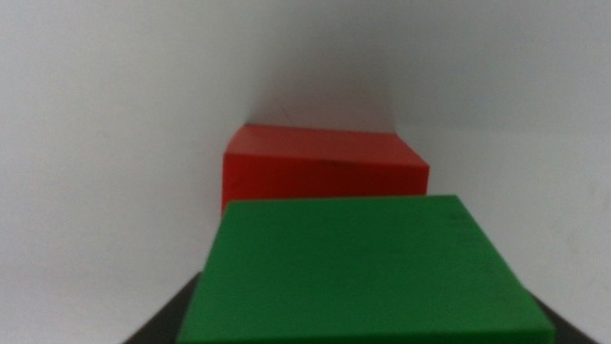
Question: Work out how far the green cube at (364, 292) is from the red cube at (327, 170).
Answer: A string stretched from the green cube at (364, 292) to the red cube at (327, 170) would measure 5.2 cm.

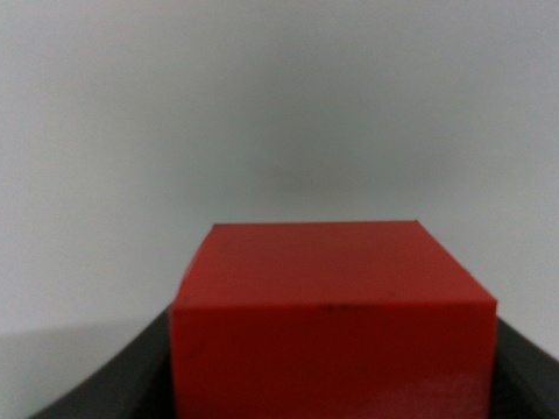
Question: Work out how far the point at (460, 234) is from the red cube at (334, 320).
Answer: A string stretched from the point at (460, 234) to the red cube at (334, 320) would measure 11.2 cm.

